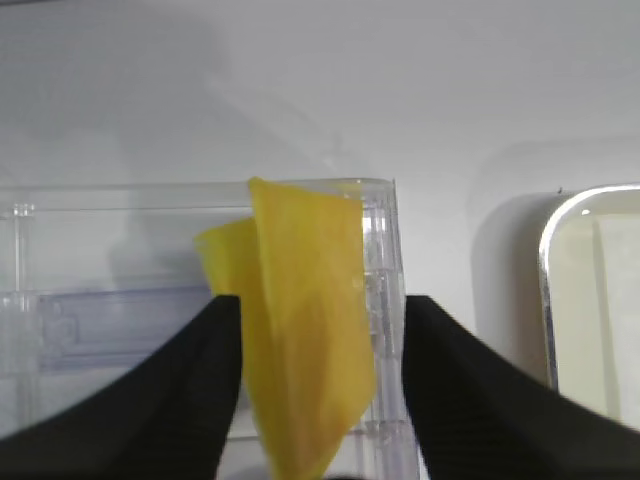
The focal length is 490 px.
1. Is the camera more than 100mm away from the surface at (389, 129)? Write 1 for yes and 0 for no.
1
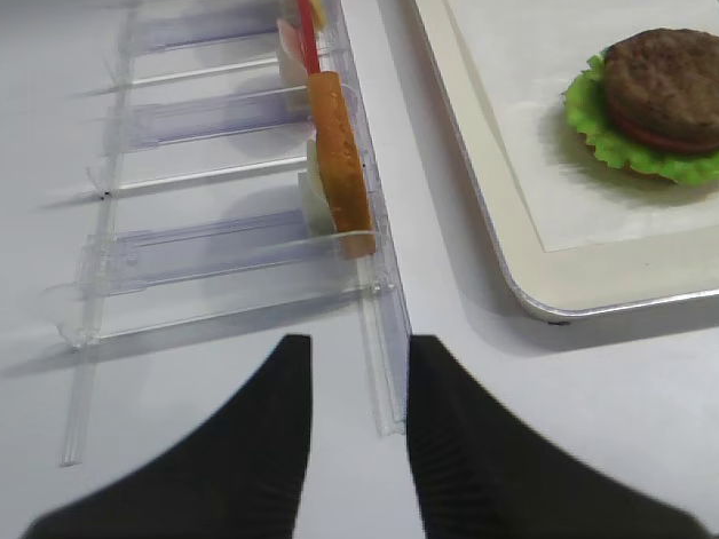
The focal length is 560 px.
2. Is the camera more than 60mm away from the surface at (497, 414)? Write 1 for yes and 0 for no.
1
